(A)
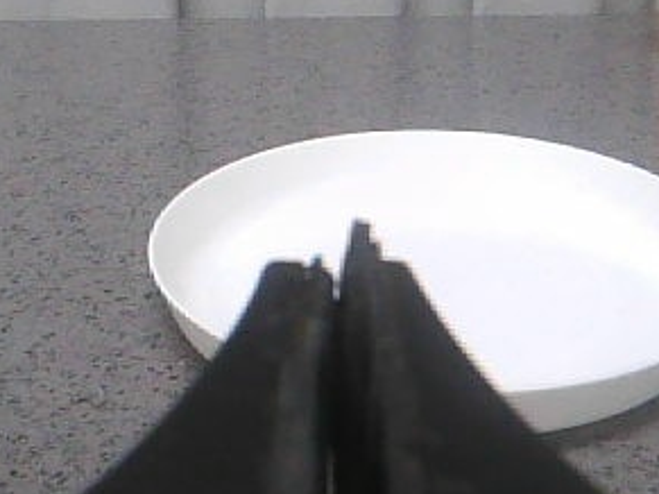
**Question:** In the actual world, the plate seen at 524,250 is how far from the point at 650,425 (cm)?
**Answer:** 10.2

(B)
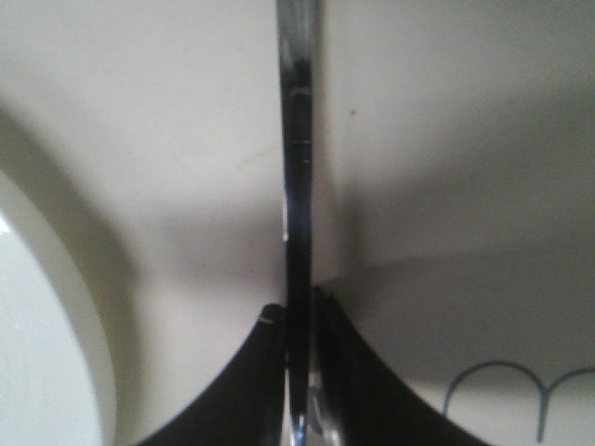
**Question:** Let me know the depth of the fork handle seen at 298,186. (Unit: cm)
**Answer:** 11.4

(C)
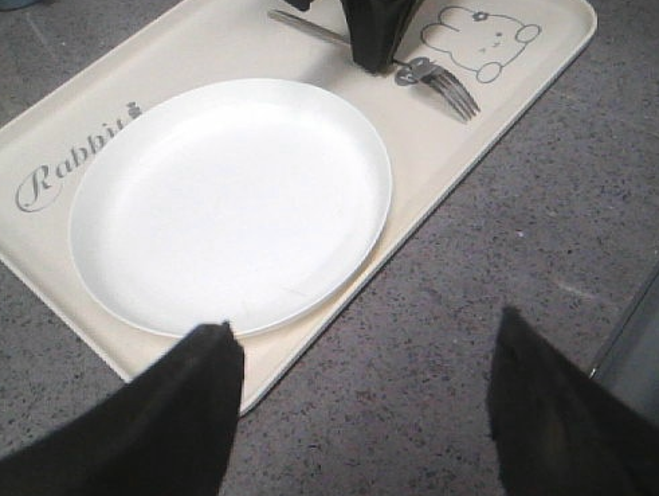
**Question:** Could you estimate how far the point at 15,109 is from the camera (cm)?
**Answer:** 47.4

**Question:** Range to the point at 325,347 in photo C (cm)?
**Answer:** 33.9

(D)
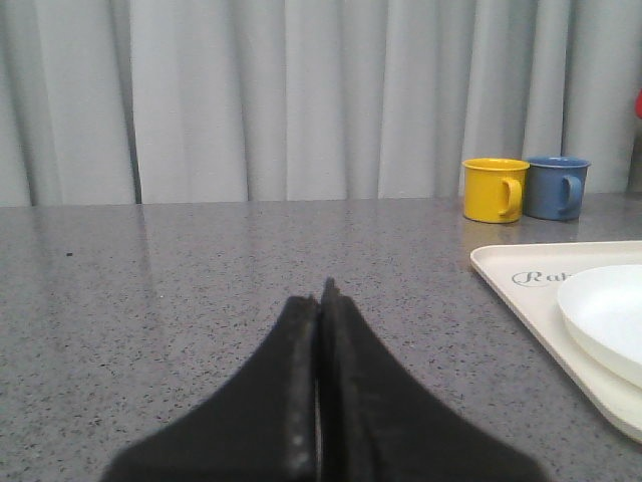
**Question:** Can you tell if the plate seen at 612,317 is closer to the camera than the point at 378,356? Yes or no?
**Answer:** No.

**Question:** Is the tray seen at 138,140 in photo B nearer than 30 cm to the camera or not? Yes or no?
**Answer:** Yes.

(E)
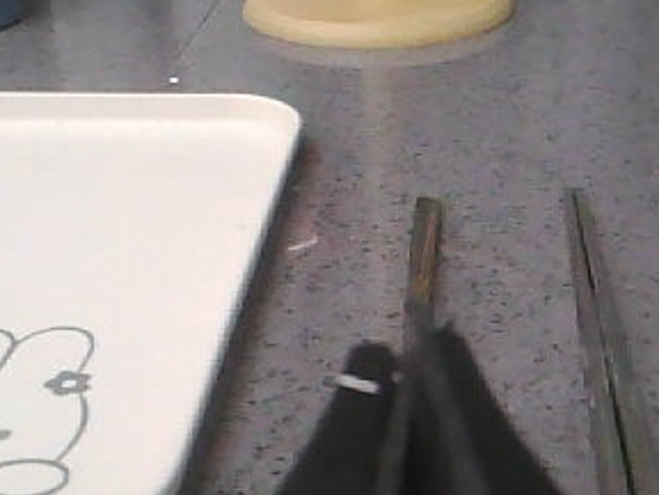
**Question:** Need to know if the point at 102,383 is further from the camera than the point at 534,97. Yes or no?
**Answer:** No.

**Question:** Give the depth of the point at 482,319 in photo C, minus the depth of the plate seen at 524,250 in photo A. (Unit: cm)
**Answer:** -5.6

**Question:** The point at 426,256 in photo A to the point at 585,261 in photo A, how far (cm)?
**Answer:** 5.4

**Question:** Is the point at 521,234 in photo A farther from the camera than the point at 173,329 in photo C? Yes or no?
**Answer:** Yes.

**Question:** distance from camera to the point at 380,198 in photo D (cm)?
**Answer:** 73.1

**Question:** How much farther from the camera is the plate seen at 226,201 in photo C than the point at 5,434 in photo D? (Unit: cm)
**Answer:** 14.1

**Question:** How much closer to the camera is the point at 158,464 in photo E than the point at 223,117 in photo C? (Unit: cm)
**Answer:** 15.5

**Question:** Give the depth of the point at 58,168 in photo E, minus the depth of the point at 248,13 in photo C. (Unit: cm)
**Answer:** -6.6

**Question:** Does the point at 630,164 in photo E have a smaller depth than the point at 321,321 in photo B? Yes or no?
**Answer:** No.

